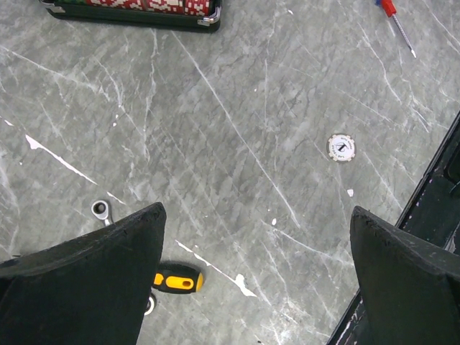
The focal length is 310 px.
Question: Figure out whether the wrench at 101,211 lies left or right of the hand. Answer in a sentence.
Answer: Relative to my fingers, the wrench at 101,211 is on my left.

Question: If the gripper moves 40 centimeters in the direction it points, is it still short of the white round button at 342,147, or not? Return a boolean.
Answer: False

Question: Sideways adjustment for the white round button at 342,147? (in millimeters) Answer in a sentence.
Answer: Laterally, the white round button at 342,147 lies away from the gripper tips by 99 millimeters right.

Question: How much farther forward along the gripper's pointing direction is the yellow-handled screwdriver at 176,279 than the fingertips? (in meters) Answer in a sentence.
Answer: The gripper's remaining advance to be level with the yellow-handled screwdriver at 176,279 is 0.039 meters.

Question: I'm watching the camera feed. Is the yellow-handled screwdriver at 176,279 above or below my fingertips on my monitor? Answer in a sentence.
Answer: In the image, the yellow-handled screwdriver at 176,279 is below the fingertips.

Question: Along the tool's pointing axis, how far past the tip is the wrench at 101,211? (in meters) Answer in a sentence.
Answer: Counting only the direction the gripper points, the wrench at 101,211 is ahead of the jaw tips by 0.108 meters.

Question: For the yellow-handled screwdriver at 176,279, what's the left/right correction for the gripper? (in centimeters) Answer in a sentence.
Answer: The left-right offset of the yellow-handled screwdriver at 176,279 with respect to the end effector is 9.4 centimeters left.

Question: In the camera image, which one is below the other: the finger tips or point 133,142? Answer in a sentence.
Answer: The finger tips appear below point 133,142 in the camera image.

